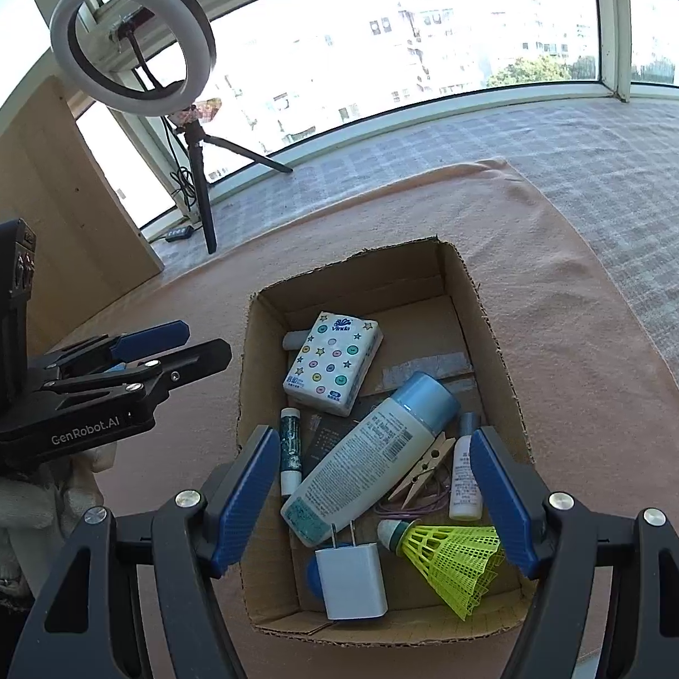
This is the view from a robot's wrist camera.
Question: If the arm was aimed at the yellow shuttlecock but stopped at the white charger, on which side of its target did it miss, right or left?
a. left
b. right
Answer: a

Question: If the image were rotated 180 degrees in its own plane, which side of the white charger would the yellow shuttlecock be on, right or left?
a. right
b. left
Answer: b

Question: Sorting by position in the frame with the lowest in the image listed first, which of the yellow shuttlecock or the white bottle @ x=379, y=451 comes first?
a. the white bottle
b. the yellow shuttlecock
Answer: b

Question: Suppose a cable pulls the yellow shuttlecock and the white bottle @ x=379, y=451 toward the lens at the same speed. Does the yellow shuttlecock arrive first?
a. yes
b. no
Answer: a

